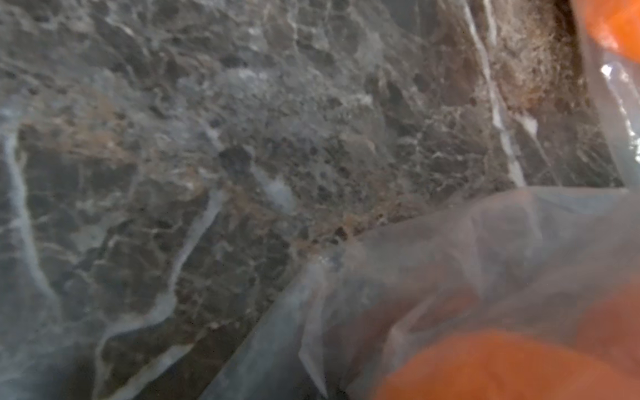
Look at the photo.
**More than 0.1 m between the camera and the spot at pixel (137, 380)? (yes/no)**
no

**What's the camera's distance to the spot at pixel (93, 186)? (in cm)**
Around 8.2 cm.

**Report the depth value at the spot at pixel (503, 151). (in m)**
Around 0.131 m.

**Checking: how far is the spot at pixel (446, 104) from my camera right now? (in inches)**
Somewhere near 4.8 in.

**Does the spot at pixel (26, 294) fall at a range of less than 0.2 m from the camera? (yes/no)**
yes

